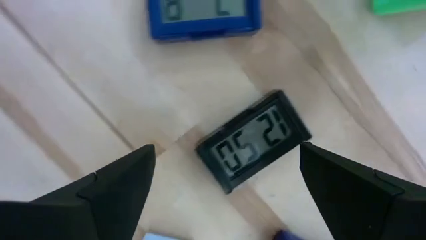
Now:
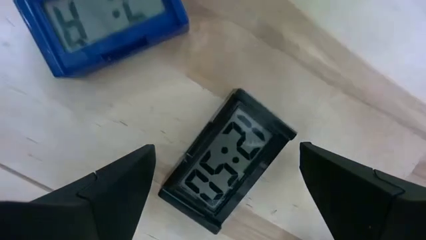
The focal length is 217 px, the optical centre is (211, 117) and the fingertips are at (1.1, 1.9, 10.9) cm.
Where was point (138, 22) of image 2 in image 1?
[222, 17]
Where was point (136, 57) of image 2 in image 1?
[208, 42]
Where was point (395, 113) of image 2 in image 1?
[389, 149]
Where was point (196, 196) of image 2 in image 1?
[220, 161]
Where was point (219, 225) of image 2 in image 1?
[231, 189]
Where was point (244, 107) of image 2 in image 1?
[279, 105]
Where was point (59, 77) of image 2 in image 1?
[152, 39]
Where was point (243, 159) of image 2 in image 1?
[265, 144]
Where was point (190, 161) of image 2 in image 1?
[224, 133]
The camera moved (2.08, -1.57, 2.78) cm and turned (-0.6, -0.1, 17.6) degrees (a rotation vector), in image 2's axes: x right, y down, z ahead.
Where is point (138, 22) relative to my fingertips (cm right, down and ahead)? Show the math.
Same point in image 1: (222, 17)
Lens distortion: small
Without the rotation = (222, 17) rotated by (0.6, 0.1, -17.6) degrees = (191, 16)
Parallax in x = 191 - 138 = 53 px
Pixels from centre = 191 - 211 = -20 px
Depth = (focal length * move right - pixels from centre * move ahead) / parallax = (217 * 2.08 - (-20) * 2.78) / 53 = (451.36 - (-55.6)) / 53 = 506.96 / 53 = 9.6 cm
Right of the camera = (x - centre x) * depth / focal length = (138 - 211) * 9.6 / 217 = -3.2 cm
Down from the camera = (y - centre y) * depth / focal length = (22 - 117) * 9.6 / 217 = -4.2 cm
Offset = (right, down, depth) - fingertips = (-3.2, -4.2, 9.6) - (1.1, 1.9, 10.9) = (-4.3, -6.1, -1.3) cm
Would closing now pinch that exact spot? no
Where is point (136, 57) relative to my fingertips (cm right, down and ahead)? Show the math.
Same point in image 1: (208, 42)
Lens distortion: small
Without the rotation = (208, 42) rotated by (0.6, 0.1, -17.6) degrees = (185, 44)
Parallax in x = 185 - 136 = 49 px
Pixels from centre = 185 - 211 = -26 px
Depth = (focal length * move right - pixels from centre * move ahead) / parallax = (217 * 2.08 - (-26) * 2.78) / 49 = (451.36 - (-72.28)) / 49 = 523.64 / 49 = 10.7 cm
Right of the camera = (x - centre x) * depth / focal length = (136 - 211) * 10.7 / 217 = -3.7 cm
Down from the camera = (y - centre y) * depth / focal length = (57 - 117) * 10.7 / 217 = -3.0 cm
Offset = (right, down, depth) - fingertips = (-3.7, -3.0, 10.7) - (1.1, 1.9, 10.9) = (-4.8, -4.9, -0.2) cm
Would closing now pinch that exact spot? no
